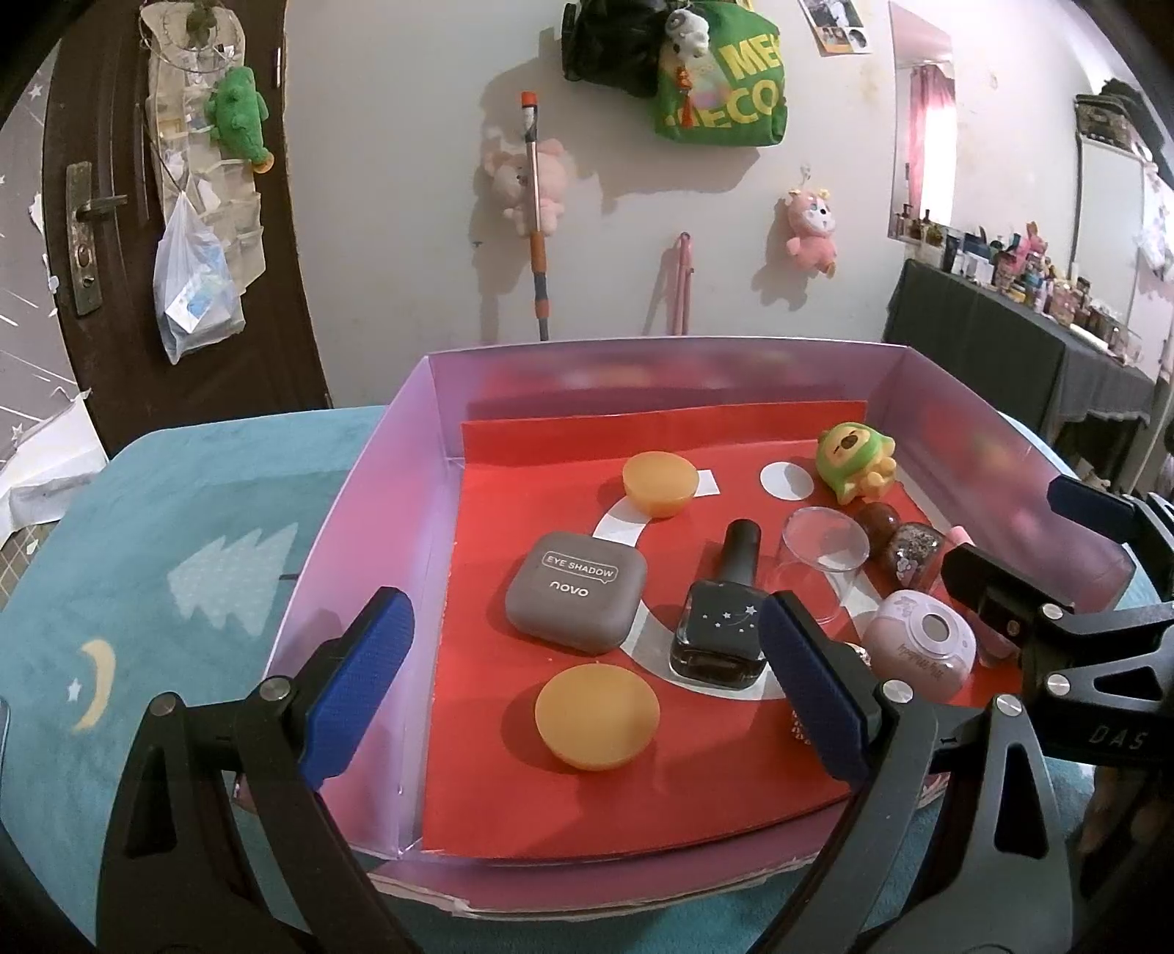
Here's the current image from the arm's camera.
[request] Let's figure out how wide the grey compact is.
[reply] About 5 cm
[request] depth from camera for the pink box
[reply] About 16 cm
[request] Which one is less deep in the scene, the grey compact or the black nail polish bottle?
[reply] The black nail polish bottle
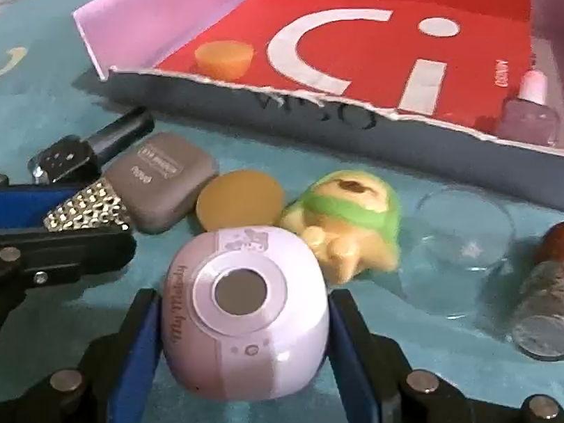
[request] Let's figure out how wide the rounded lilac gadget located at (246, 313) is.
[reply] About 4 cm
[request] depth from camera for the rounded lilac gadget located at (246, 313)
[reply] About 10 cm
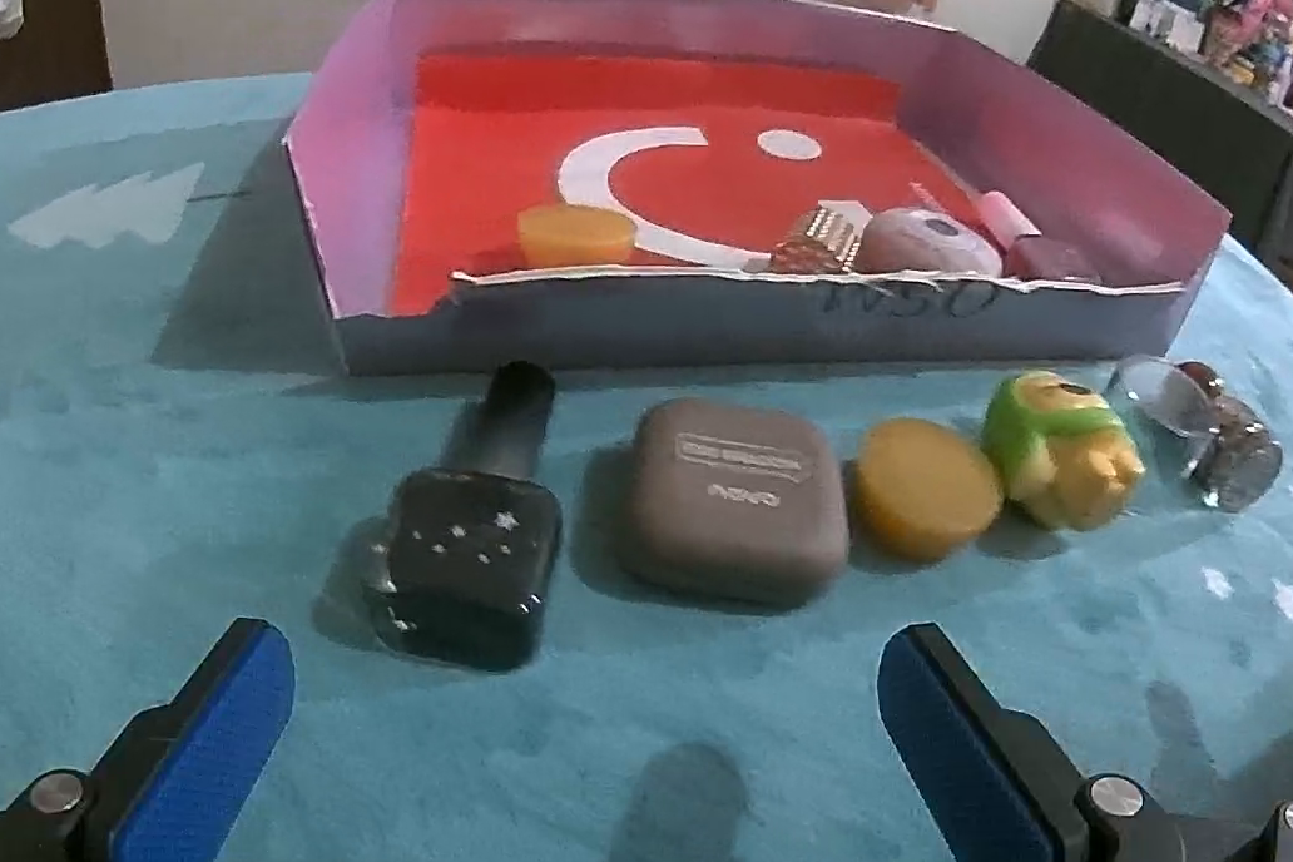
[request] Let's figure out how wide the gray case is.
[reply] About 5 cm
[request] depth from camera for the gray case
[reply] About 16 cm
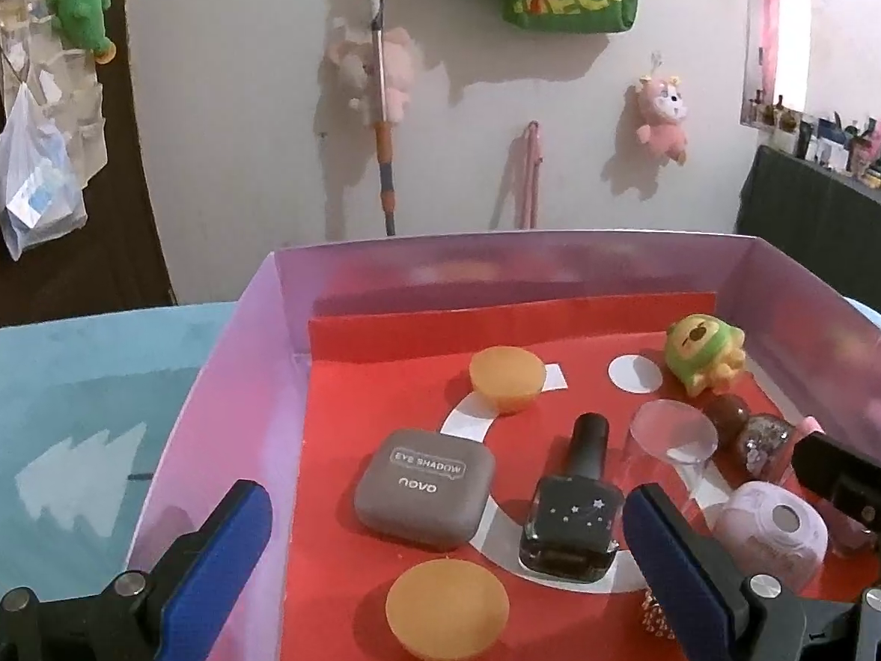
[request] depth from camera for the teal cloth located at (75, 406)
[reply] About 22 cm
